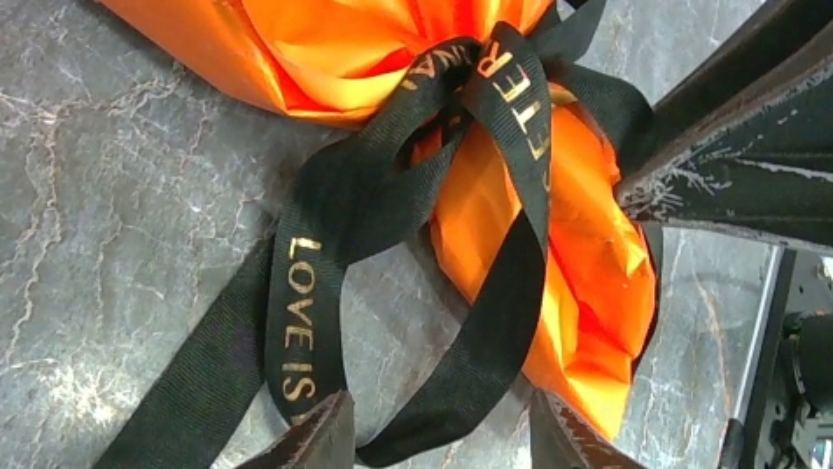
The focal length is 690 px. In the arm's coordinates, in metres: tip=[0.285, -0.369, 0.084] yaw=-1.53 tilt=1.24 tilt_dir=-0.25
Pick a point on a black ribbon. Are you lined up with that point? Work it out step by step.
Black ribbon: at (359, 200)
Where the gripper would land, going straight down: (284, 435)
Gap right in the picture ≈ 0.006 m
Gap up in the picture ≈ 0.068 m
Picture right, in the arm's axes = (cos(yaw), sin(yaw)) = (cos(-1.53), sin(-1.53)) = (0.041, -0.999)
Picture up, in the arm's axes = (-sin(yaw), cos(yaw)) = (0.999, 0.041)
Move = gap right * picture right + gap up * picture up = 0.006 * (0.041, -0.999) + 0.068 * (0.999, 0.041) = (0.068, -0.003) m
New position = tip + move = (0.285, -0.369) + (0.068, -0.003) = (0.353, -0.372) m
Distance to move = sqrt(0.068^2 + (-0.003)^2) = 0.068 m
Lined up (within 0.02 m)? 0.068 >= 0.02, so no
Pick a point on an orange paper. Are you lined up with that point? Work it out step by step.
Orange paper: at (301, 6)
Where the gripper would land, going straight down: (284, 435)
Gap right in the picture ≈ -0.028 m (measured in the arm's xy plane; from this camera angle, the point appears right of the landing spot)
Gap up in the picture ≈ 0.103 m
Picture right, in the arm's axes = (cos(yaw), sin(yaw)) = (cos(-1.53), sin(-1.53)) = (0.041, -0.999)
Picture up, in the arm's axes = (-sin(yaw), cos(yaw)) = (0.999, 0.041)
Move = gap right * picture right + gap up * picture up = -0.028 * (0.041, -0.999) + 0.103 * (0.999, 0.041) = (0.102, 0.032) m
New position = tip + move = (0.285, -0.369) + (0.102, 0.032) = (0.387, -0.337) m
Distance to move = sqrt(0.102^2 + 0.032^2) = 0.107 m
Lined up (within 0.02 m)? 0.107 >= 0.02, so no
